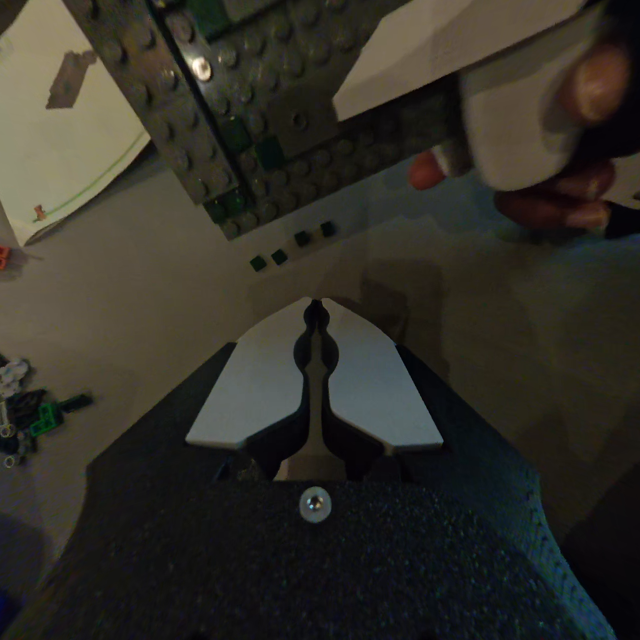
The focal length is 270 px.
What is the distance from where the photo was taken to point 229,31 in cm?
7.2

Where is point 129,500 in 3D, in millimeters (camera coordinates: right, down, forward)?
(-37, 35, 53)

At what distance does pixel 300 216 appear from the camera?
0.180 meters

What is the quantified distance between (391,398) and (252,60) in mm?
102

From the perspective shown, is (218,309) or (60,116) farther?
(60,116)

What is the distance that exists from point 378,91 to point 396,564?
10.4 cm

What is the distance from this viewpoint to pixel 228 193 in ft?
0.297

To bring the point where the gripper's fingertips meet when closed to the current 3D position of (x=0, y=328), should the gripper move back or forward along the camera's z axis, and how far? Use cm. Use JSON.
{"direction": "forward", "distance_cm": 4.2}

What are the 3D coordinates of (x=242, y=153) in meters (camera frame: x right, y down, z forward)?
(-0.025, -0.054, 0.087)

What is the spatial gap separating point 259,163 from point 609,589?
254 millimetres

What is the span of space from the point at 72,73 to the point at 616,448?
0.431 metres

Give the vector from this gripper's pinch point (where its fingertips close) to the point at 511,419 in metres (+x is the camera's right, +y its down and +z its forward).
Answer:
(0.109, 0.065, 0.007)

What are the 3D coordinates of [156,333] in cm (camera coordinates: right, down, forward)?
(-10.8, 0.9, 17.7)

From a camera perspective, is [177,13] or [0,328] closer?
[177,13]

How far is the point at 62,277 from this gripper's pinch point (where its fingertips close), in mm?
186

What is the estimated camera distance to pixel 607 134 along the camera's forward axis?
2.87 inches

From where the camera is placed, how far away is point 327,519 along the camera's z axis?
4.8cm

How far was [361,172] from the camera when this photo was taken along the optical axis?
0.096 meters

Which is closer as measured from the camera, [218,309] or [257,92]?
[257,92]

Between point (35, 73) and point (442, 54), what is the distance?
0.318 metres

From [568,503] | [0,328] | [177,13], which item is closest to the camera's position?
[177,13]

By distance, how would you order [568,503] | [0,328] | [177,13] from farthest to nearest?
[0,328] > [568,503] > [177,13]

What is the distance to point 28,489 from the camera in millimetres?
168

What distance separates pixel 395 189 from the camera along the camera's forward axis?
0.177 metres

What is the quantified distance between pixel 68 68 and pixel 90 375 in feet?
0.753

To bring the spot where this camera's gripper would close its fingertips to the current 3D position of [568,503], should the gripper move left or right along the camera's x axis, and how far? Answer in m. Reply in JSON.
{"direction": "right", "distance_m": 0.133}

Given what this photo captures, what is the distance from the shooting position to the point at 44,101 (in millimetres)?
206
